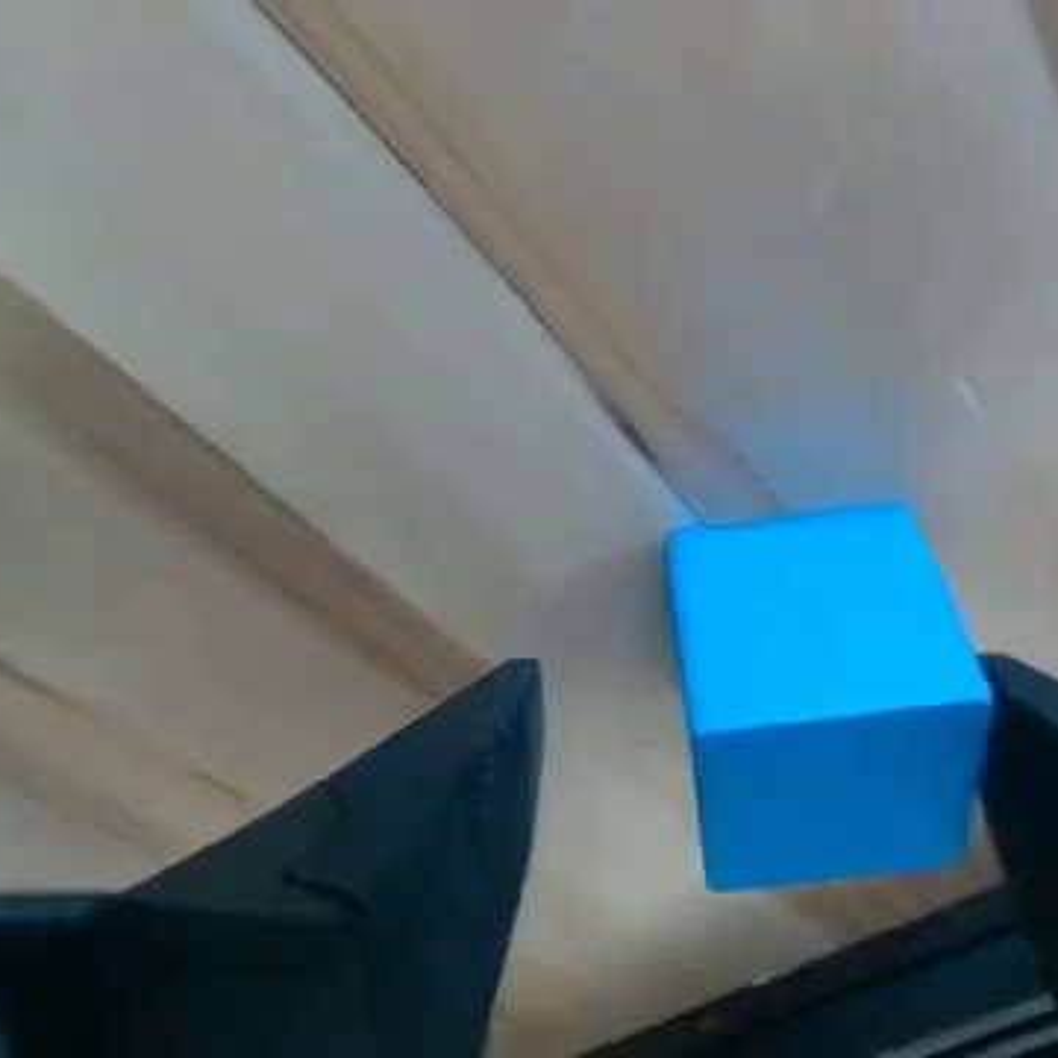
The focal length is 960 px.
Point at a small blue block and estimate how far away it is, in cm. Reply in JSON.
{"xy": [839, 692], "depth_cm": 9.2}
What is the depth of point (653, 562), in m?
0.118
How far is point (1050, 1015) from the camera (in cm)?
16.8
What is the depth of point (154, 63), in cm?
7.8
